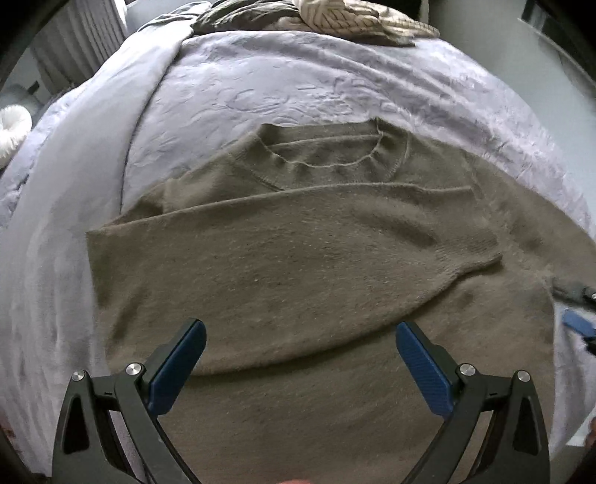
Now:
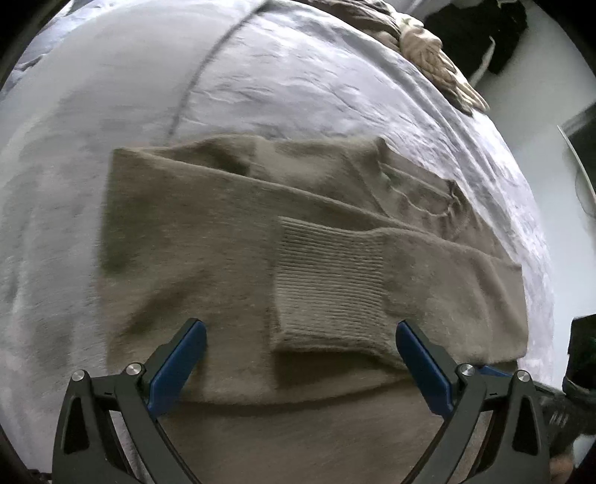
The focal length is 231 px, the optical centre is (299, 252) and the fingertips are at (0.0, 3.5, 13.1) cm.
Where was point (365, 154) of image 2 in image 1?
[246, 148]
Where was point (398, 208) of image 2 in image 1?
[296, 177]
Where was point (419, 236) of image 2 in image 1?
[304, 194]
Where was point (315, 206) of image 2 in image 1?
[202, 214]
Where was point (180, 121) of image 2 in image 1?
[124, 193]
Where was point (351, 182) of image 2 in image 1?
[238, 178]
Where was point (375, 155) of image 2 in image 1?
[258, 143]
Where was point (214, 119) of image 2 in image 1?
[144, 181]
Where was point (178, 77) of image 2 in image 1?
[116, 161]
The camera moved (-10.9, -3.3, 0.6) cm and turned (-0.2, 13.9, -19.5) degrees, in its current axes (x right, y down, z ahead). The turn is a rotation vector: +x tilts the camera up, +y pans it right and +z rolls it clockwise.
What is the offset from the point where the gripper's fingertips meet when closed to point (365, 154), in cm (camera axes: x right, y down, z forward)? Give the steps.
In image 1: (246, 148)
Lens distortion: small
With the camera's turn undone = (246, 148) rotated by (0.2, -13.9, 19.5) degrees = (226, 117)
Parallax in x = 226 - 365 = -139 px
Pixels from centre = 226 - 299 = -73 px
Depth = (focal length * move right - pixels from centre * move ahead) / parallax = (231 * (-10.9) - (-73) * 0.6) / (-139) = (-2517.9 - (-43.8)) / (-139) = -2474.1 / (-139) = 17.8 cm
Right of the camera ~ 5.6 cm
Down from the camera ~ -8.3 cm
Offset = (right, down, depth) - fingertips = (5.6, -8.3, 17.8) - (0.0, 3.5, 13.1) = (5.6, -11.8, 4.7) cm
Between the fingers? no
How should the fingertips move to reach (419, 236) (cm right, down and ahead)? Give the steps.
In image 1: (304, 194)
Lens distortion: too large to triangulate
Estimated depth ~ 15.5 cm
Right of the camera ~ 8.9 cm
Down from the camera ~ -1.2 cm
Offset = (right, down, depth) - fingertips = (8.9, -1.2, 15.5) - (0.0, 3.5, 13.1) = (8.9, -4.7, 2.4) cm
Between the fingers? no
